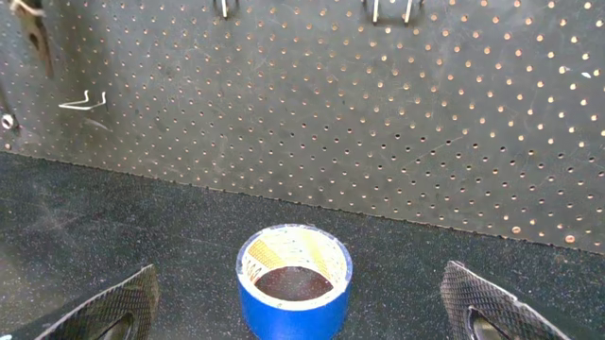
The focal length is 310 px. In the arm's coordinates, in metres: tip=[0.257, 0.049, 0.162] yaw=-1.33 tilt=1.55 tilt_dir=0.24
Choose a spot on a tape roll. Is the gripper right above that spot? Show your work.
Tape roll: pixel (294, 284)
Spot straight below the gripper: below the image
Offset right in the image ~ -0.004 m
Offset up in the image ~ 0.126 m
Image right, in the arm's axes = (cos(yaw), sin(yaw)) = (cos(-1.33), sin(-1.33)) = (0.238, -0.971)
Image up, in the arm's axes = (-sin(yaw), cos(yaw)) = (0.971, 0.238)
Move = offset right * image right + offset up * image up = -0.004 * (0.238, -0.971) + 0.126 * (0.971, 0.238) = (0.121, 0.034) m
Target = tip + move = (0.257, 0.049) + (0.121, 0.034) = (0.378, 0.083) m
Length of the move = sqrt(0.121**2 + 0.034**2) = 0.126 m
Lined up (within 0.02 m)? 0.126 >= 0.02, so no
